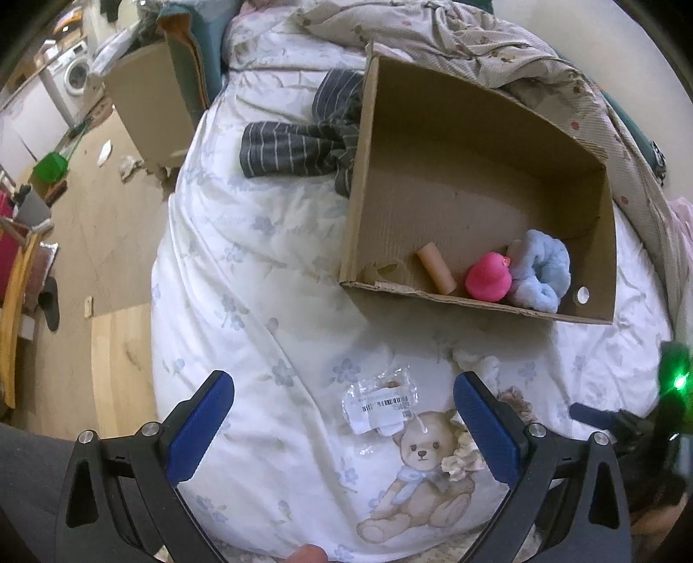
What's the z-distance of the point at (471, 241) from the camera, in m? approximately 0.253 m
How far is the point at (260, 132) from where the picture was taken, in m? approximately 0.267 m
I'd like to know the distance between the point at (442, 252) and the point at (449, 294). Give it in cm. approximately 4.2 cm
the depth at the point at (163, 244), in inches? approximately 9.6 in
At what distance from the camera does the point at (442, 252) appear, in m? approximately 0.251 m
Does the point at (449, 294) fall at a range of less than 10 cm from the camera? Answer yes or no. no
